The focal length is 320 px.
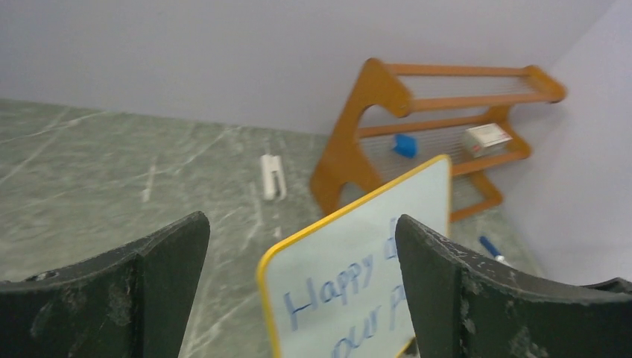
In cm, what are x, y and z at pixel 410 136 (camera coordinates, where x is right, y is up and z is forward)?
(19.3, 9.1, 65.2)

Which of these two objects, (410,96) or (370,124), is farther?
(370,124)

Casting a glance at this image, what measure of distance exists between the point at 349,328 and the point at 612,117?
0.72m

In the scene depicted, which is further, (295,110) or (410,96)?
(295,110)

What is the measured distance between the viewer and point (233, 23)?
574mm

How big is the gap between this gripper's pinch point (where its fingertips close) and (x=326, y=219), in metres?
0.18

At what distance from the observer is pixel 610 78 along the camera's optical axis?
67.5 cm

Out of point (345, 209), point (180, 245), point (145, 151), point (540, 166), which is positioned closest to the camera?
point (180, 245)

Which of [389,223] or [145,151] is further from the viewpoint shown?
[145,151]

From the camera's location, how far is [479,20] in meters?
0.66

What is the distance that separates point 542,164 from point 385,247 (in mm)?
631

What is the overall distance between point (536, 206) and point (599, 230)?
0.461 feet

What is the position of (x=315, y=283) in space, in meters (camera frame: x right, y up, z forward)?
(0.000, -0.104, 0.327)

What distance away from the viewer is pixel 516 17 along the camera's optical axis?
0.67 m

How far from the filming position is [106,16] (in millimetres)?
527

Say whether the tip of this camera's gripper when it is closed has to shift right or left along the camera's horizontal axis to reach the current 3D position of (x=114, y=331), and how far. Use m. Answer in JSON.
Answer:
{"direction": "left", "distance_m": 0.043}

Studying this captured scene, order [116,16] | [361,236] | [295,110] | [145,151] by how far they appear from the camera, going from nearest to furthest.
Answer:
[361,236]
[116,16]
[145,151]
[295,110]

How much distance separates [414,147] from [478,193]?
0.39 metres

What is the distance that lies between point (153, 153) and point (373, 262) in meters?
0.47

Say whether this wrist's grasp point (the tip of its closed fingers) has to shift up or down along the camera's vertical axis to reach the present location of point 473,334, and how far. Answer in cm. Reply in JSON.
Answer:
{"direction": "down", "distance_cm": 1.9}

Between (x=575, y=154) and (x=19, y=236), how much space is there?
105.8cm

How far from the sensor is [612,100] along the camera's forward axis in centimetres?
66.8

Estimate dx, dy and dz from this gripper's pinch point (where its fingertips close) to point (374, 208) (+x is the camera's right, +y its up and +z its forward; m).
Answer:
(0.075, -0.014, 0.225)

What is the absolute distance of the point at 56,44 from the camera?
546 millimetres

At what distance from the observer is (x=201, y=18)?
55.7 centimetres

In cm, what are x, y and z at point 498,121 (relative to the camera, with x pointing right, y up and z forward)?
(44.4, 14.3, 77.1)

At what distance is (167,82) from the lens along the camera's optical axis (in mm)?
634
